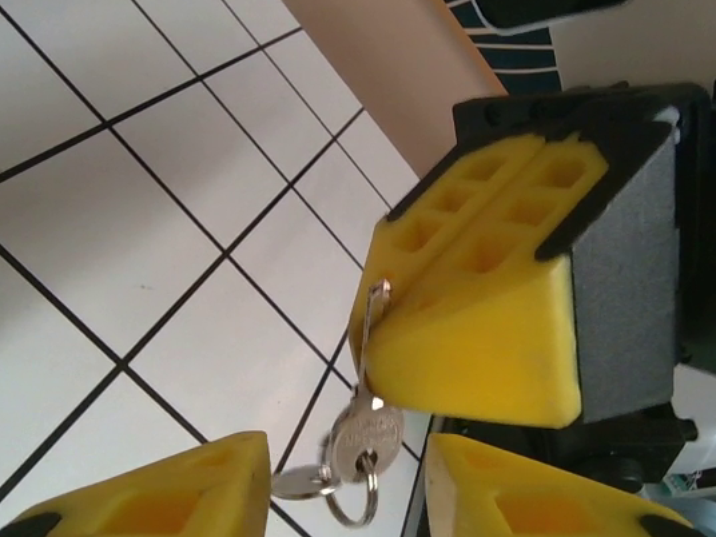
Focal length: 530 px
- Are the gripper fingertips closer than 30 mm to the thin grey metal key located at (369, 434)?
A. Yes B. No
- A
